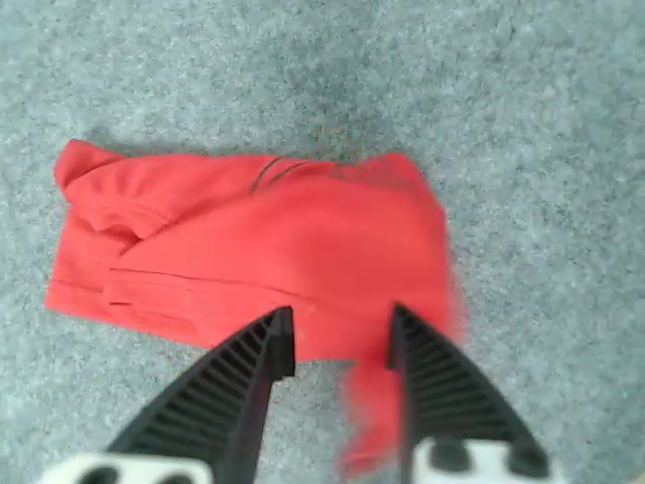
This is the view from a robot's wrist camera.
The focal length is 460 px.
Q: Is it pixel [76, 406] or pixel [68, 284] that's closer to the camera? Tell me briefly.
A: Looks like pixel [68, 284].
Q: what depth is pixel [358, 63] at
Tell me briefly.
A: That's 22.6 centimeters.
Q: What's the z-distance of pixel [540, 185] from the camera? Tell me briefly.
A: Around 23.1 centimeters.
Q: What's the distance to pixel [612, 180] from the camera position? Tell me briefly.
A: Pixel [612, 180] sits about 22.9 centimeters away.
